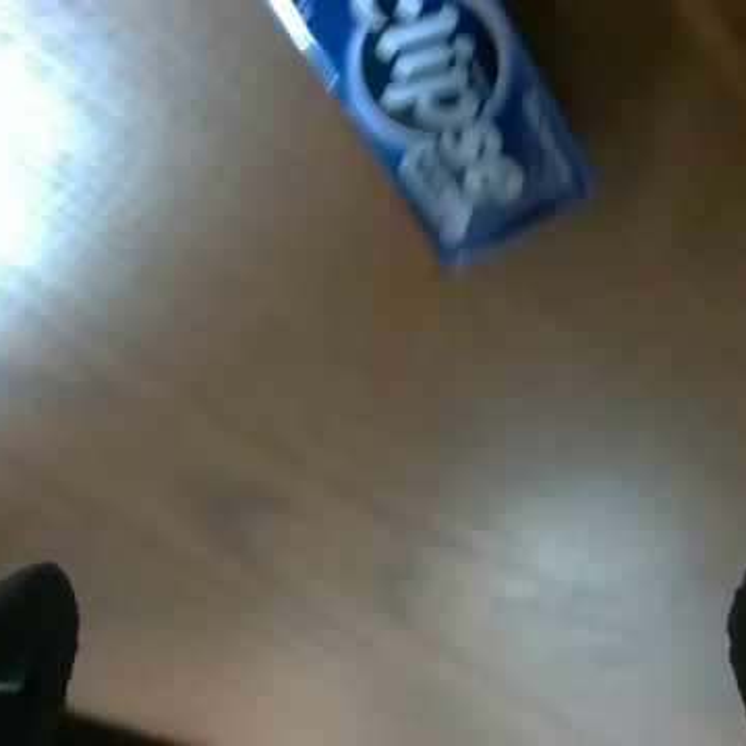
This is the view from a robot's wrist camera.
1. Relative to the gripper's current aim, how far over and up or down is the blue Eclipse gum pack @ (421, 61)?
(A) 0.4 cm right; 7.2 cm down (B) 0.4 cm right; 7.2 cm up
B
2. how far forward must the claw go to be level with the blue Eclipse gum pack
(A) 4.2 cm (B) 6.8 cm (C) 11.0 cm (D) 17.9 cm
B
